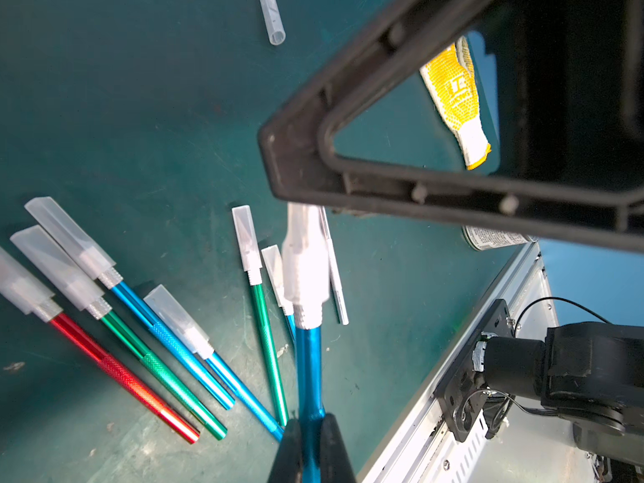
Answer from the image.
please estimate depth for pixel <138, 279>
A: 57.9 centimeters
B: 14.7 centimeters
C: 7.4 centimeters
D: 29.1 centimeters
B: 14.7 centimeters
Pixel <509, 252> vs pixel <25, 270>: how much deeper into the scene is the first?
A: 33.7 centimeters
B: 62.1 centimeters
A: 33.7 centimeters
If you measured straight from pixel <522, 384> to pixel <338, 304> with a ruler, what would you get?
A: 23.4 centimeters
B: 3.6 centimeters
C: 12.5 centimeters
D: 6.7 centimeters
A: 23.4 centimeters
Looking at this photo, would you say pixel <338, 304> is nearer to the camera than pixel <42, 450>?
A: Yes
B: No
B: No
Estimate, in the real 3D scene, the distance from pixel <138, 279> to pixel <509, 252>.
A: 94.2 centimeters
B: 176.5 centimeters
C: 50.3 centimeters
C: 50.3 centimeters
How far is pixel <200, 88> from me, looking through this camera?
A: 51.2 centimeters
B: 18.0 centimeters
C: 86.3 centimeters
D: 30.4 centimeters
B: 18.0 centimeters
How far away does pixel <522, 384> sit from the point where this was shot?
A: 58.1 centimeters
B: 30.2 centimeters
B: 30.2 centimeters
Any idea how far pixel <42, 450> is from pixel <25, 270>?
A: 7.6 centimeters
B: 5.2 centimeters
A: 7.6 centimeters
